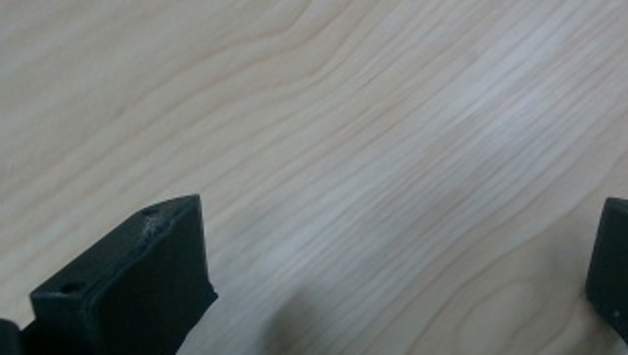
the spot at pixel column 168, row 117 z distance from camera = 159 mm
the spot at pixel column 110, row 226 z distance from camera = 142 mm
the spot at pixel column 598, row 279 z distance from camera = 83 mm
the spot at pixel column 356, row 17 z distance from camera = 156 mm
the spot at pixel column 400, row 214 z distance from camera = 117 mm
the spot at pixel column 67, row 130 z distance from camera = 170 mm
